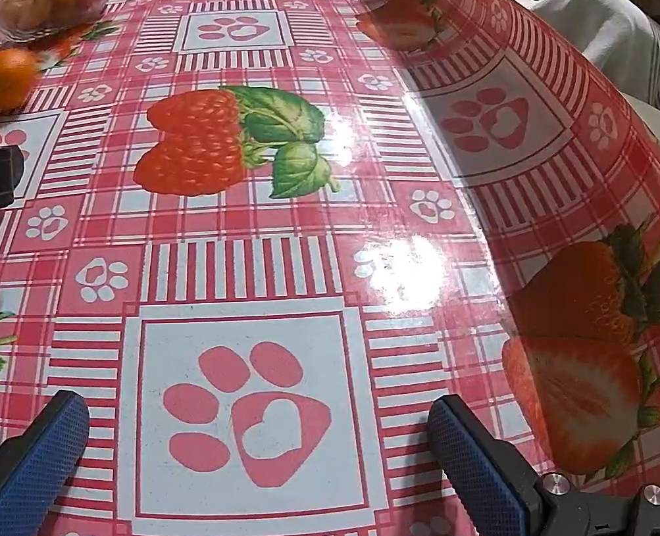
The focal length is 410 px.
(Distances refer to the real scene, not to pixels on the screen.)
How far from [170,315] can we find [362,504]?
8.2cm

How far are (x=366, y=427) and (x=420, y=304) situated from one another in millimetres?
46

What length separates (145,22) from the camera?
0.757 feet

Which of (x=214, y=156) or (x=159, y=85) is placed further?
(x=159, y=85)

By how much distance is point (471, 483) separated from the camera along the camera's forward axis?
0.084 meters

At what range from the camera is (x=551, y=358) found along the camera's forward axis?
12.7 centimetres

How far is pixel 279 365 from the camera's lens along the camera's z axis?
118 millimetres

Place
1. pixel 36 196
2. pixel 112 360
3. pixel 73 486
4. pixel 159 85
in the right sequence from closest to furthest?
pixel 73 486
pixel 112 360
pixel 36 196
pixel 159 85

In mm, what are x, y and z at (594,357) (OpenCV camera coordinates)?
(95, 30, 119)

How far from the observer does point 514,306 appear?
5.53 inches

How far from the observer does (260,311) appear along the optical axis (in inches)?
5.01

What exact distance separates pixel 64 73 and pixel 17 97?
4.2cm

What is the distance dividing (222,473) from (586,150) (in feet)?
0.590

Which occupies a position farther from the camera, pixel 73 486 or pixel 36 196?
pixel 36 196

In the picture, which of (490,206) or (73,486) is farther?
(490,206)

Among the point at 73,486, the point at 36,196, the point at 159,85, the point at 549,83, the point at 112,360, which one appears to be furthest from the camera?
the point at 159,85

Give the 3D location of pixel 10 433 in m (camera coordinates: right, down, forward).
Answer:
(-0.095, 0.052, 0.088)

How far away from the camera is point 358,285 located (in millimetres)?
138

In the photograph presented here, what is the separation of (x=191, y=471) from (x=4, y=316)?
0.086 meters

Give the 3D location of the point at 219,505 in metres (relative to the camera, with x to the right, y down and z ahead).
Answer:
(-0.027, 0.064, 0.093)

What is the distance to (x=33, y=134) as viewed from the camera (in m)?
0.156

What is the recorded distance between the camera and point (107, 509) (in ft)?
0.278

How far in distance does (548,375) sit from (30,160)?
0.769 feet
